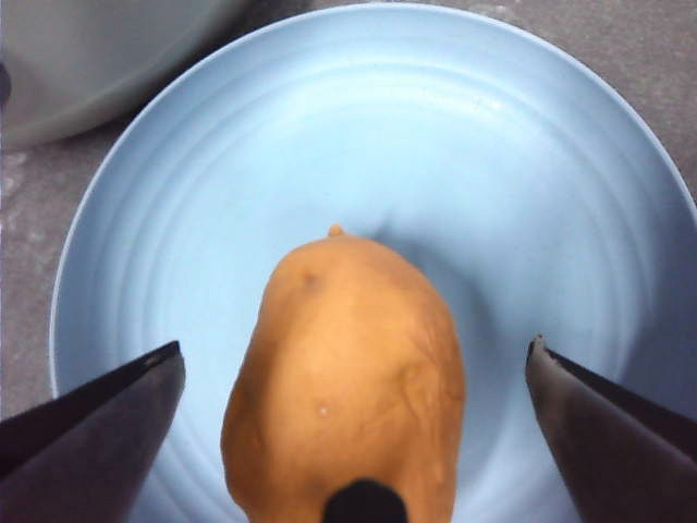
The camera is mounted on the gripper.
Prompt: Does this frame include the wide shallow matte blue plate? (Y/N)
Response: Y

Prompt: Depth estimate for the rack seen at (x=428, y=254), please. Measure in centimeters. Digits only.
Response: Not in view

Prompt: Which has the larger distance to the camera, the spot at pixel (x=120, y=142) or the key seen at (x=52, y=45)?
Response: Not in view

